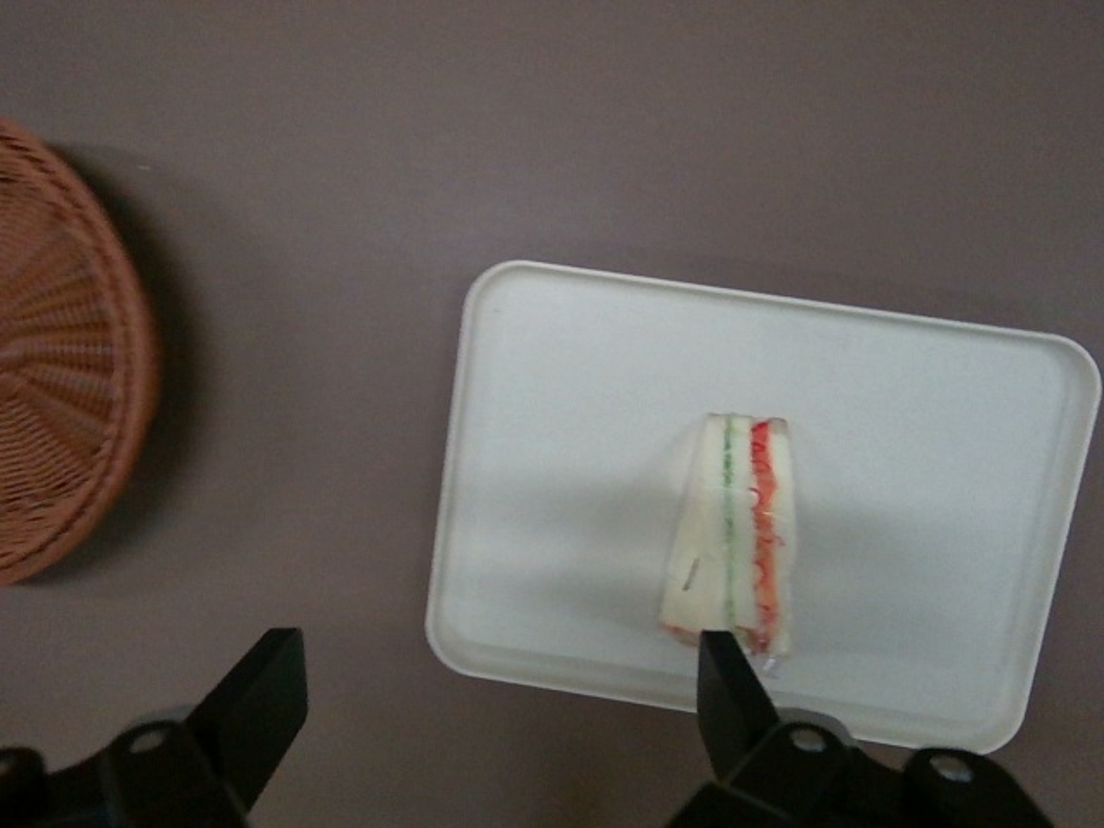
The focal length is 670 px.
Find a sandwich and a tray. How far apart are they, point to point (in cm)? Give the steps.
Sandwich: at (732, 544), depth ≈ 42.0 cm
Tray: at (552, 432), depth ≈ 42.3 cm
Gap in the image plane ≈ 13.3 cm
Depth gap = 42.3 - 42.0 = 0.3 cm
Straight-line distance = sqrt(gap in the image plane^2 + depth gap^2) = sqrt(13.3^2 + 0.3^2) = 13.3 cm
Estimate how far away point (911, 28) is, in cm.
38.7
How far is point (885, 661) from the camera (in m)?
0.424
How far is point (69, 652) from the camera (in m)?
0.460
